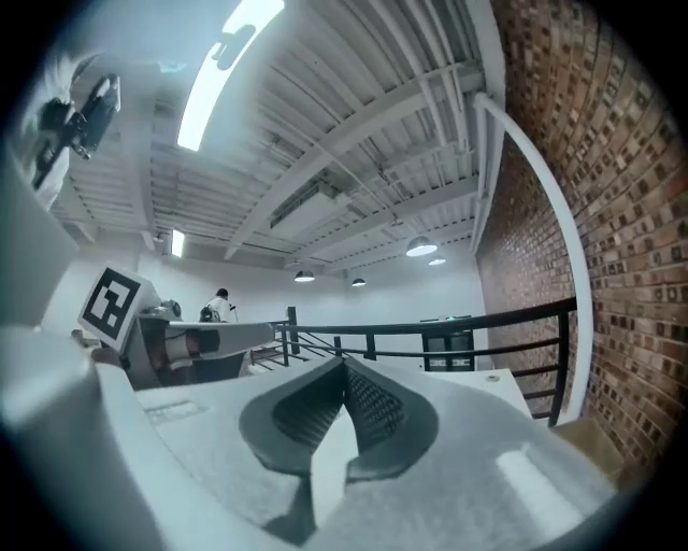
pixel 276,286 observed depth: 5001 millimetres
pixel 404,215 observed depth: 2879 millimetres
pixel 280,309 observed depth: 4952 millimetres
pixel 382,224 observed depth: 3152 millimetres
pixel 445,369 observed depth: 5509 millimetres
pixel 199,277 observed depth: 3348 millimetres
